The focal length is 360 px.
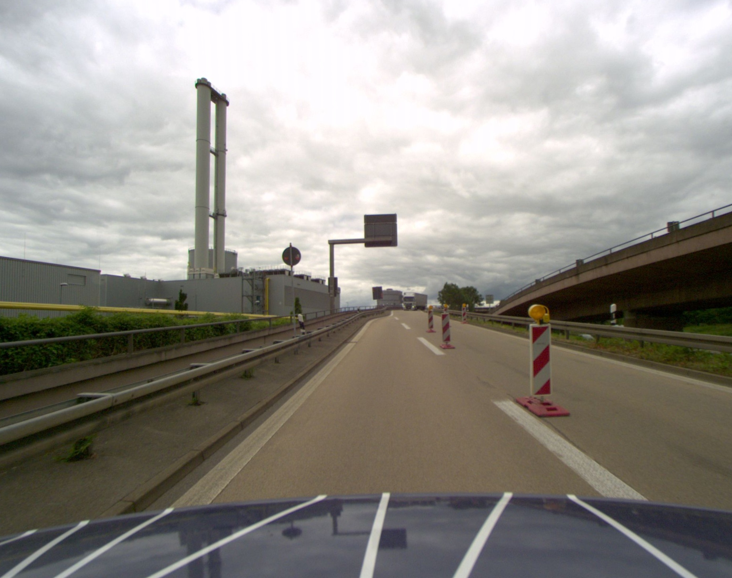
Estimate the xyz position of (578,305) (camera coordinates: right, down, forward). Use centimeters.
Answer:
(1900, 145, 3104)

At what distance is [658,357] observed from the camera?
852cm

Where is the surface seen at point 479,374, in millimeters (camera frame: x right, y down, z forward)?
(2771, 2085, 8481)

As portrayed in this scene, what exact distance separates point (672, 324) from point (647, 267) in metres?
9.44

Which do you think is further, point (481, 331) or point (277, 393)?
point (481, 331)

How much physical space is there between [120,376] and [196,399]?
1.19m

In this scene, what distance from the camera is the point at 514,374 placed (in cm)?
825

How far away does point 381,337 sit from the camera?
19.0m

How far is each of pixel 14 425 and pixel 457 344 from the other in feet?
43.9

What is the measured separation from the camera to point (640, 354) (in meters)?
8.94

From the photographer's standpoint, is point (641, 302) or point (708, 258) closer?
point (708, 258)

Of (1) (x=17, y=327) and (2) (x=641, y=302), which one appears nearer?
(1) (x=17, y=327)

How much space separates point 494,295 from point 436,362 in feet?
172

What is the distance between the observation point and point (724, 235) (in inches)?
538

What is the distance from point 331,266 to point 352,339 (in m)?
12.9

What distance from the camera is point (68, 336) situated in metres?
8.55

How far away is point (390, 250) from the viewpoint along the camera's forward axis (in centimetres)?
3192

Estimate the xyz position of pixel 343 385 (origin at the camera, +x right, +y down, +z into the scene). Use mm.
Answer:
(-472, 2153, 7905)

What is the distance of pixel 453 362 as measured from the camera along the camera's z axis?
1040 cm

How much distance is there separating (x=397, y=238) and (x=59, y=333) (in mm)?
24752

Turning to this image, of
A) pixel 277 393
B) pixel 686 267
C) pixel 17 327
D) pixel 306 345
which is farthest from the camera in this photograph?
pixel 686 267

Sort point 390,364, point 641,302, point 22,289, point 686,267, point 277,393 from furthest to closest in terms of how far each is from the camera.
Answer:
point 22,289 → point 641,302 → point 686,267 → point 390,364 → point 277,393

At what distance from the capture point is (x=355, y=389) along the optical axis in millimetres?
7549
